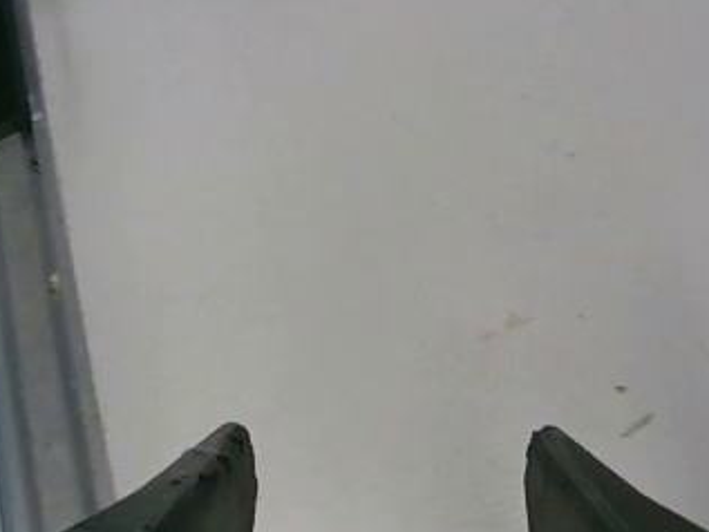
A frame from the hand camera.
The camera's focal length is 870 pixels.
(1) How far does the spot at pixel (x=379, y=141) lie from the point of view of this shot? Tell me briefly.
Solution: It's roughly 0.43 m from the lens.
(2) Is the camera more than 0.2 m away from the spot at pixel (x=593, y=528)?
Solution: Nope
(3) Is the spot at pixel (x=448, y=222) at a shallower depth than the spot at pixel (x=32, y=179)?
Solution: Yep
(4) I want to know how far the spot at pixel (x=312, y=349) is from the camera. Tell me briefly.
Solution: Close to 0.40 m.
(5) If I drew a straight line from the spot at pixel (x=379, y=141) to the spot at pixel (x=347, y=454), how long would it be? Tell me briefly.
Solution: Estimated: 0.15 m.
(6) Distance of the spot at pixel (x=448, y=222) relative to the spot at pixel (x=627, y=126)? Tell me briefly.
Solution: Approximately 0.09 m.
(7) How much distance separates the camera from the spot at pixel (x=627, y=126)? Tell me briefly.
Solution: I'd estimate 0.39 m.
(8) Please report the distance between the lens and the spot at pixel (x=347, y=454). Tell me briefly.
Solution: It's 0.37 m away.
